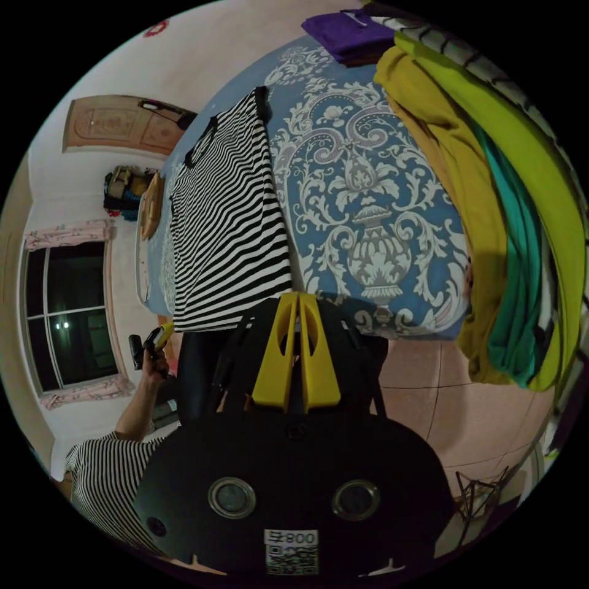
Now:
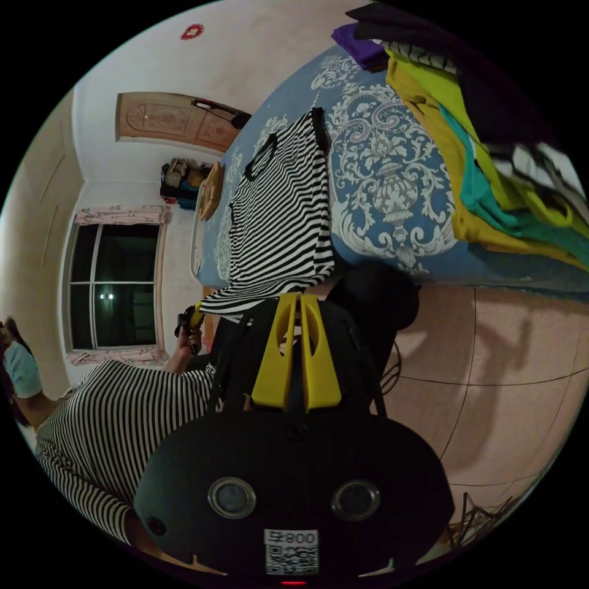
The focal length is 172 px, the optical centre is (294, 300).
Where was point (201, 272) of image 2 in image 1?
[149, 300]
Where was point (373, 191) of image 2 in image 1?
[348, 248]
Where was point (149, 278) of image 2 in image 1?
[100, 301]
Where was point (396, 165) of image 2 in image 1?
[383, 212]
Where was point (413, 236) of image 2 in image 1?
[399, 318]
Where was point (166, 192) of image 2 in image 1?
[110, 204]
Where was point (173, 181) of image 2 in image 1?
[116, 192]
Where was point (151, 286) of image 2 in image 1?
[103, 310]
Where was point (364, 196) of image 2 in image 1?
[335, 253]
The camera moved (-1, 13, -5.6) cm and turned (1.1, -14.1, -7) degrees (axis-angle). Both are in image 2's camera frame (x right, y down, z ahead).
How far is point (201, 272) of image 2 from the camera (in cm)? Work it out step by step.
In image 1: (149, 300)
Lens distortion: too large to triangulate
Depth by eye ≈ 127.5 cm
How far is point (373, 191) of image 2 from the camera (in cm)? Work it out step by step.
In image 1: (348, 248)
Lens distortion: too large to triangulate
Depth by eye ≈ 23.4 cm
